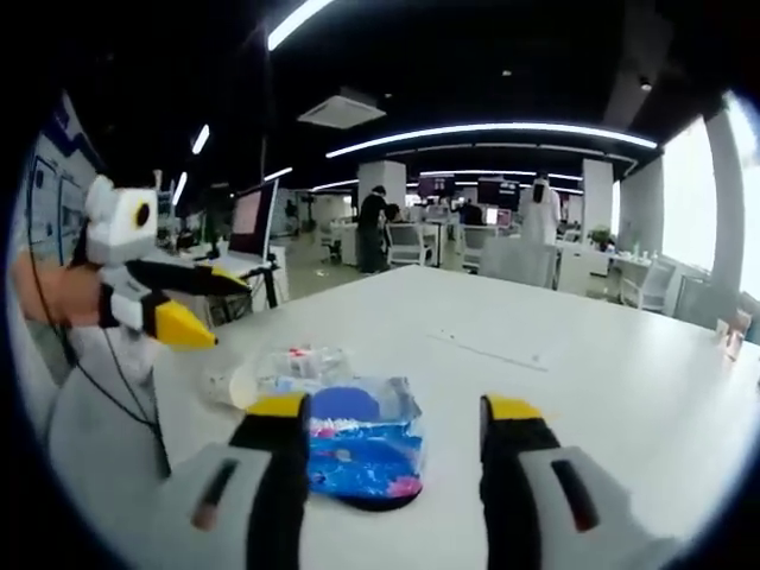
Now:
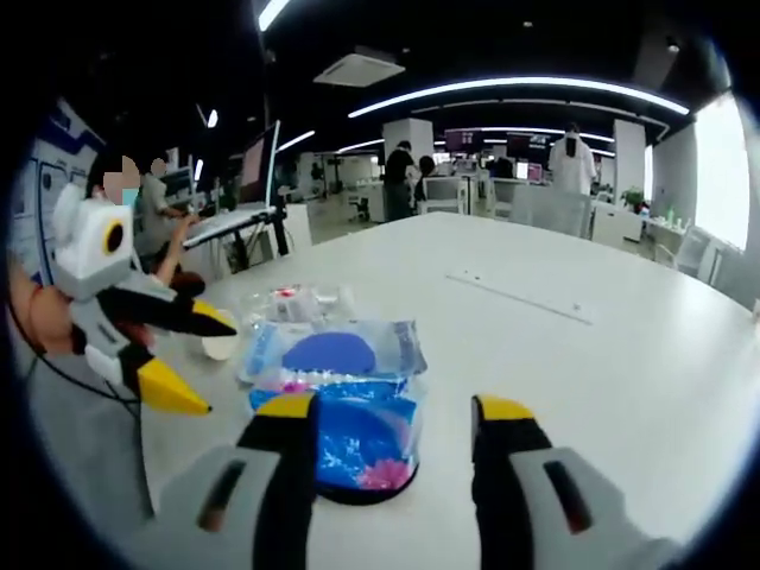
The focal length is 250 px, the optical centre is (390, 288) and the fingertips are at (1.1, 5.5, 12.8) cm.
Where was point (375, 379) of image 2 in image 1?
[386, 423]
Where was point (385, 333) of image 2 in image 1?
[384, 386]
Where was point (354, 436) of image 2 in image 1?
[374, 462]
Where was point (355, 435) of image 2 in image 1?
[375, 461]
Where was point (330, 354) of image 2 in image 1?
[341, 404]
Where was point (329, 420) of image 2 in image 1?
[357, 454]
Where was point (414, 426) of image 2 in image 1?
[421, 453]
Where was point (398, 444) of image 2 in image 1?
[410, 465]
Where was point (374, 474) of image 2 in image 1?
[393, 486]
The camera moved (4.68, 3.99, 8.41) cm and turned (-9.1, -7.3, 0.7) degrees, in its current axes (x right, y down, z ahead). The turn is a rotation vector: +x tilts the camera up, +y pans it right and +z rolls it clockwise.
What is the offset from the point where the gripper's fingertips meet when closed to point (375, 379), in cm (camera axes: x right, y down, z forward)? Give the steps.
Same point in image 1: (386, 423)
Lens distortion: small
With the camera's turn undone = (386, 423) rotated by (9.1, 7.3, -0.7) degrees = (419, 376)
Parallax in x = 419 − 375 = 44 px
Pixels from centre = 419 − 390 = 29 px
Depth = (focal length × move right − pixels from centre × move ahead) / parallax = (250 × 4.68 − 29 × 8.41) / 44 = (1170 − 243.89) / 44 = 926.11 / 44 = 21.0 cm
Right of the camera ≈ -1.3 cm
Down from the camera ≈ 8.0 cm
Offset = (right, down, depth) − fingertips = (-1.3, 8.0, 21.0) − (1.1, 5.5, 12.8) = (-2.4, 2.5, 8.2) cm
If I closed now, would that point be between the fingertips? no
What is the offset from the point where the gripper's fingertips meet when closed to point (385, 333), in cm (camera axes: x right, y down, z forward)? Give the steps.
Same point in image 1: (384, 386)
Lens distortion: small
With the camera's turn undone = (384, 386) rotated by (9.1, 7.3, -0.7) degrees = (416, 343)
Parallax in x = 416 − 385 = 31 px
Pixels from centre = 416 − 390 = 26 px
Depth = (focal length × move right − pixels from centre × move ahead) / parallax = (250 × 4.68 − 26 × 8.41) / 31 = (1170 − 218.66) / 31 = 951.34 / 31 = 30.7 cm
Right of the camera = (x − centre x) × depth / focal length = (385 − 390) × 30.7 / 250 = -0.6 cm
Down from the camera = (y − centre y) × depth / focal length = (333 − 288) × 30.7 / 250 = 5.5 cm
Offset = (right, down, depth) − fingertips = (-0.6, 5.5, 30.7) − (1.1, 5.5, 12.8) = (-1.7, 0.0, 17.9) cm
If I closed now, would that point be between the fingertips? no
